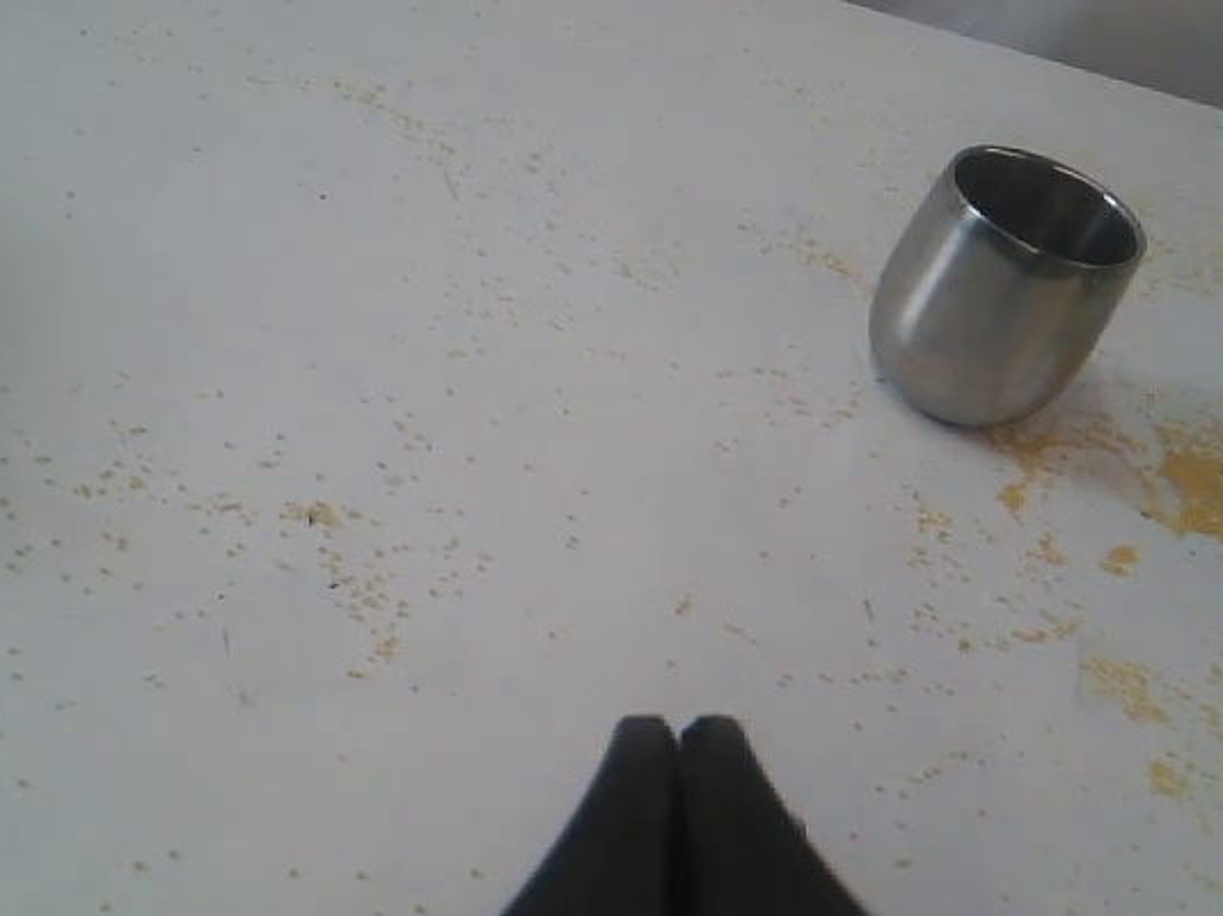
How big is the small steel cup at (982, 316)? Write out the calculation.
Real span ≈ 9.3 cm
Opposite edges: (926, 410), (1069, 171)
Span in pixels = sqrt((1069 - 926)^2 + (410 - 171)^2) = 279 px
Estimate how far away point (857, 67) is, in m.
0.586
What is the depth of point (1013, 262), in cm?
33.3
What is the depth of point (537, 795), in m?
0.245
